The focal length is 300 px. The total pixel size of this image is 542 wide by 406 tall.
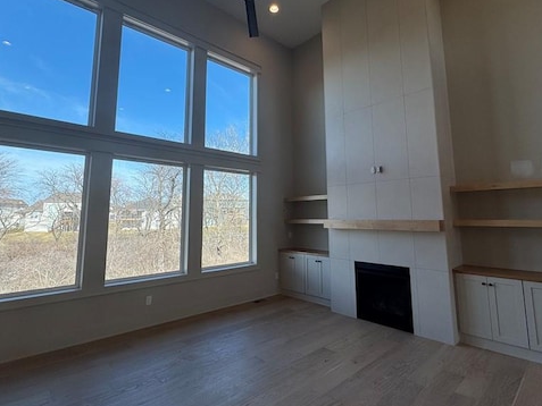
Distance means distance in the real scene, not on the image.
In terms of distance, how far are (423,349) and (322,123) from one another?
4117 mm

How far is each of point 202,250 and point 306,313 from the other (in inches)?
74.8

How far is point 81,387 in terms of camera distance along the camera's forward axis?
281 centimetres

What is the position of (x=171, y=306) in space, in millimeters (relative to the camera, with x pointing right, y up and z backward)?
(-1450, -1483, -4486)

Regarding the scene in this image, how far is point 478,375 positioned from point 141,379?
3.14 metres

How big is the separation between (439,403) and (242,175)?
13.8 ft

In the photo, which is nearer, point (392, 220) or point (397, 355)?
point (397, 355)

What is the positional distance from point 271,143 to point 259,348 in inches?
149

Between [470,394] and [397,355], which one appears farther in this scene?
[397,355]

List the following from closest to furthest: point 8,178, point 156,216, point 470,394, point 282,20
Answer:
point 470,394, point 8,178, point 156,216, point 282,20

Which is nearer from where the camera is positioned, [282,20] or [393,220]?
[393,220]

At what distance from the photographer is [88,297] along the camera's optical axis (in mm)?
3780

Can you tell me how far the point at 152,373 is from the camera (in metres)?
3.03

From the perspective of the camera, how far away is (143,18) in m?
4.24

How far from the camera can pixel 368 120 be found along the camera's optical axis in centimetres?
439

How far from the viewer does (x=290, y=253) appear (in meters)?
5.77

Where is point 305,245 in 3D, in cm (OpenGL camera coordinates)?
(69, -83, -612)

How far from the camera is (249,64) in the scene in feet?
18.4

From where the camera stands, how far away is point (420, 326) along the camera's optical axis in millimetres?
3854

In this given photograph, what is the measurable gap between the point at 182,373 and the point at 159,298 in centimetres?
157

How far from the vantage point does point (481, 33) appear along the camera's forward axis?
381 centimetres

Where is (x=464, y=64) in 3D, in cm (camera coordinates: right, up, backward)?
(268, 194, -396)

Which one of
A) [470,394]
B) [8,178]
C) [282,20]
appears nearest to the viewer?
[470,394]
